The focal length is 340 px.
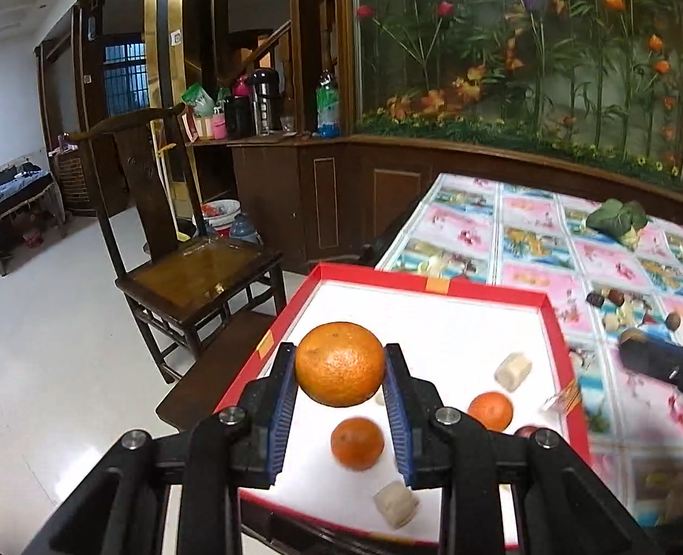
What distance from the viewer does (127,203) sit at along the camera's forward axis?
3.02 meters

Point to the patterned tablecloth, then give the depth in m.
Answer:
(534, 234), 0.528 m

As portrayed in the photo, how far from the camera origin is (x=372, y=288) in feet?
1.22

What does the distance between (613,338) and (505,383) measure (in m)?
0.20

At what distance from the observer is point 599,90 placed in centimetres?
97.6

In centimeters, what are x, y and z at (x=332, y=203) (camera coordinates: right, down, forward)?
(-4.4, -36.8, 165.5)

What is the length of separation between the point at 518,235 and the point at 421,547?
52.2 cm

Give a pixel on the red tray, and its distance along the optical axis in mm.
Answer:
[430, 282], 350 mm

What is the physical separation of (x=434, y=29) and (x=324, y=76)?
1.862ft

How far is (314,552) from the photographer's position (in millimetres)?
164

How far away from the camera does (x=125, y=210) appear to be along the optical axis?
301.7 centimetres

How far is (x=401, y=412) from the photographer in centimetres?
8.4

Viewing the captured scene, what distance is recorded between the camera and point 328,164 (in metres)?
1.54

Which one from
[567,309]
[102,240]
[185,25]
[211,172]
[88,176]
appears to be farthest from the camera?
[102,240]

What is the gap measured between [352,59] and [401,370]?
63.44 inches

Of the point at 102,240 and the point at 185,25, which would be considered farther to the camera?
the point at 102,240

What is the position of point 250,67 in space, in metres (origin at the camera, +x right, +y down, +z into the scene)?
(-0.566, -1.290, 1.726)

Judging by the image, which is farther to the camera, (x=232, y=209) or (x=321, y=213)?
(x=232, y=209)

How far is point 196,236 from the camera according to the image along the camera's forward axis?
1.18 meters

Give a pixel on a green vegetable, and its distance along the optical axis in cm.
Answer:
(615, 219), 49.0 cm
